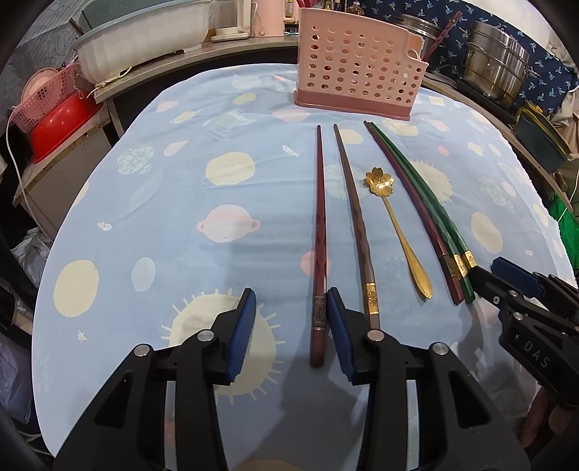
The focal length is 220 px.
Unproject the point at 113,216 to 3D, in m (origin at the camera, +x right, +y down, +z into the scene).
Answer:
(-0.162, -0.018, 0.157)

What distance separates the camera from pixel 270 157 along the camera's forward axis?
0.200 meters

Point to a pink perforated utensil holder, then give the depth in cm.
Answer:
(356,67), 21.8 cm

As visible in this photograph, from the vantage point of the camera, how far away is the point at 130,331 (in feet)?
0.342

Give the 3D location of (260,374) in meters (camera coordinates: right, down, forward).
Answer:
(-0.016, 0.073, 0.100)

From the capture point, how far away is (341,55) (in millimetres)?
205

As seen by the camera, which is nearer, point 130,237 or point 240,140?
point 130,237

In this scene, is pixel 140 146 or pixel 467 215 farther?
pixel 140 146

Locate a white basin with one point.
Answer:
(145, 40)

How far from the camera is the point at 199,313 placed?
117 millimetres

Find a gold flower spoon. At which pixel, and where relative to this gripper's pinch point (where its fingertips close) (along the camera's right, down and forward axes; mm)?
(396, 232), offset (82, -37, 26)

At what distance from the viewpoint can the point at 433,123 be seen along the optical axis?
275 mm

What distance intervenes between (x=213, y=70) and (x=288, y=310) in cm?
45.5

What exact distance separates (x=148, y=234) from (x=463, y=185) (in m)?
0.319

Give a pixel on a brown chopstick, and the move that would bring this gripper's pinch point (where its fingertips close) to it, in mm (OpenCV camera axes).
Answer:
(356,232), offset (48, -37, 23)

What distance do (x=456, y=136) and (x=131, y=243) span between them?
44.7 centimetres

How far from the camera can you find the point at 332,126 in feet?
0.793

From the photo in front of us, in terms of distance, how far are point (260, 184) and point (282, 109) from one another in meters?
0.149

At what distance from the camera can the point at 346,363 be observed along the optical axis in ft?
0.230

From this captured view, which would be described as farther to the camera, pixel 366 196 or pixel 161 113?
pixel 161 113

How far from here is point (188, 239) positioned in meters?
0.146

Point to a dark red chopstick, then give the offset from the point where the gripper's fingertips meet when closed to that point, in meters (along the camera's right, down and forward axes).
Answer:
(318, 246), offset (0.019, -0.027, 0.015)
